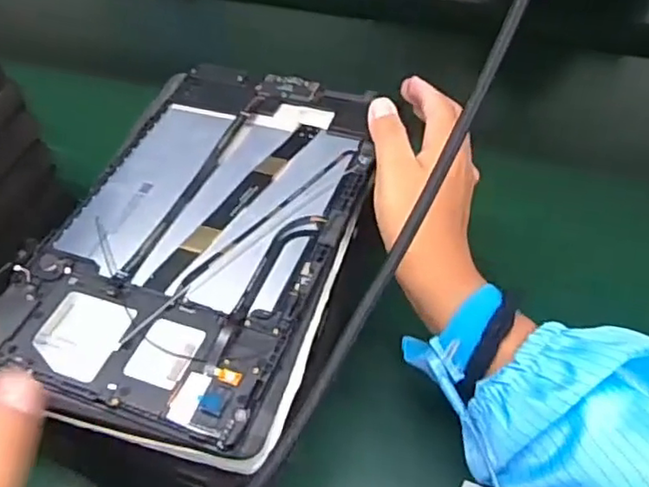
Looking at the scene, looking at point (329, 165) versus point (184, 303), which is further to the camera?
point (329, 165)

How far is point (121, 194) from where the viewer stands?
361 millimetres

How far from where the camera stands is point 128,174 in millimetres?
371

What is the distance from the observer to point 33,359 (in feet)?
0.964

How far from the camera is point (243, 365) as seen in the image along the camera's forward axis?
0.279 meters

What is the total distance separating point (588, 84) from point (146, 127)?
63.8cm

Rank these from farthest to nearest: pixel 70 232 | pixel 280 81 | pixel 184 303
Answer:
1. pixel 280 81
2. pixel 70 232
3. pixel 184 303

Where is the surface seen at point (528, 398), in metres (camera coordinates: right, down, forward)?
(0.089, 0.068, 0.272)

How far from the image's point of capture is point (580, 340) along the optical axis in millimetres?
283

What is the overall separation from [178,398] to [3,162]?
246 mm

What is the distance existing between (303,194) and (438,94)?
95 millimetres

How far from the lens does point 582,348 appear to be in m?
0.278

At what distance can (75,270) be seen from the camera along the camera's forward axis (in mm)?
321

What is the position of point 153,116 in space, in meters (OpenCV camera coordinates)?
(-0.110, -0.082, 0.402)

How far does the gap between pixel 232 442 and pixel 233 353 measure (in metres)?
0.041

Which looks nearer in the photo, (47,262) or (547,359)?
(547,359)

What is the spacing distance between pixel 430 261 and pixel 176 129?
0.184 meters

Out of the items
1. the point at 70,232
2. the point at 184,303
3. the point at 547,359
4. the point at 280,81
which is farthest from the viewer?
the point at 280,81

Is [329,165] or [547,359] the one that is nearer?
[547,359]

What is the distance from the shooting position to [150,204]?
0.354m

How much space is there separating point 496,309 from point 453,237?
0.046 metres

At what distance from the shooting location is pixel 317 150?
0.370 metres

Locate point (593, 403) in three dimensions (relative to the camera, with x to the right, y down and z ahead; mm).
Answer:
(115, 68, 266)
